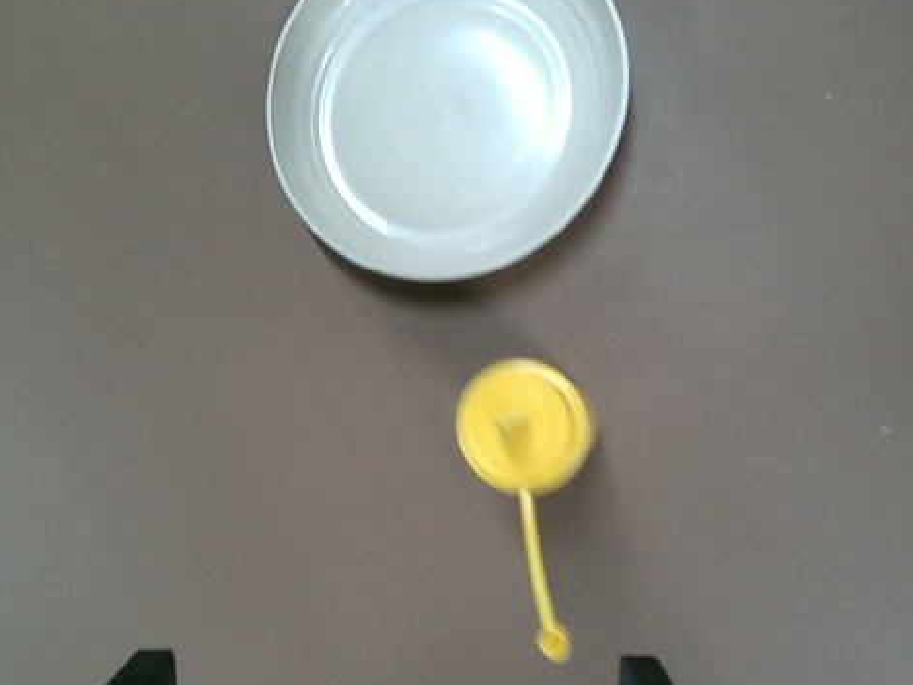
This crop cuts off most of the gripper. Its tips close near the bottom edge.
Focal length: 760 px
Question: Suppose you drive the end effector forward by 12 cm. Would you still come up short of the plate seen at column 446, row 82? True or false?
Answer: True

Question: Where is the plate left-right relative to the gripper fingers, and how far in centimeters?
Answer: 0.9 cm to the right

